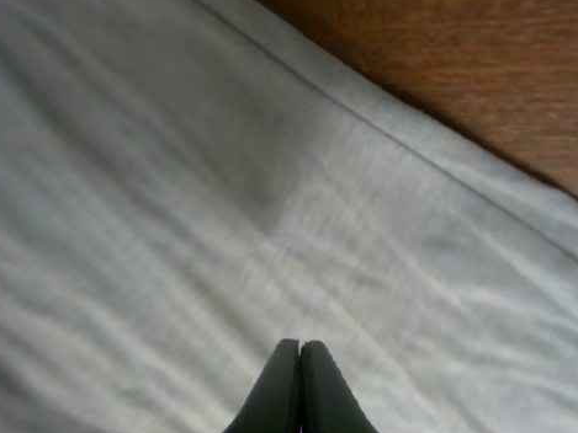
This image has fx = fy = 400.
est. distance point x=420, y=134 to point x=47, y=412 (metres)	0.196
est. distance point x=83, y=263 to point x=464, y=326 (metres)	0.138
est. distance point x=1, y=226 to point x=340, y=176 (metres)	0.136
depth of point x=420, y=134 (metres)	0.109
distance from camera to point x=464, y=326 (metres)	0.124
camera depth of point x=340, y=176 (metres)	0.119
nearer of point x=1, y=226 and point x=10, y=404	point x=1, y=226
